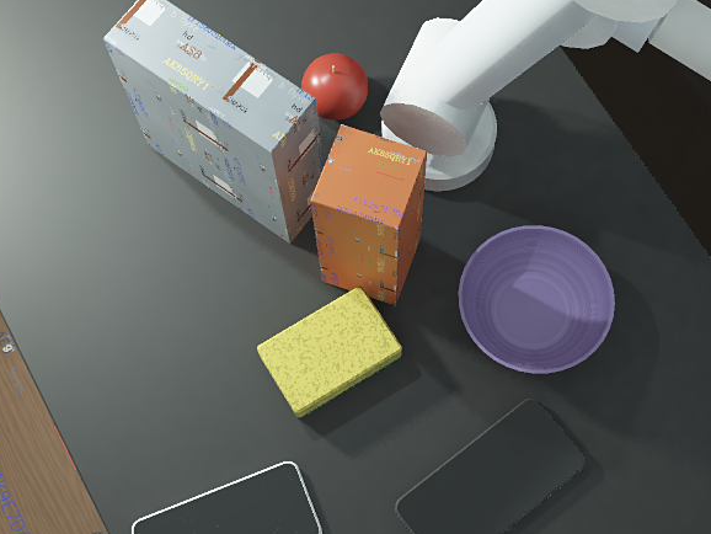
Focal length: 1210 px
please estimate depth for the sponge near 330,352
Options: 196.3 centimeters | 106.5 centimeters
106.5 centimeters

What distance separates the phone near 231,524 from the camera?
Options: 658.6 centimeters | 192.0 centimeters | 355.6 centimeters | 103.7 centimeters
103.7 centimeters

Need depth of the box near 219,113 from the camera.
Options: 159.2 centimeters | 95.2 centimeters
95.2 centimeters

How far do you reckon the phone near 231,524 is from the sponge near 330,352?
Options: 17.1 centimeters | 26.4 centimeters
17.1 centimeters

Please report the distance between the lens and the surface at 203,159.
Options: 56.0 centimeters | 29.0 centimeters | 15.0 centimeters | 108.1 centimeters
108.1 centimeters

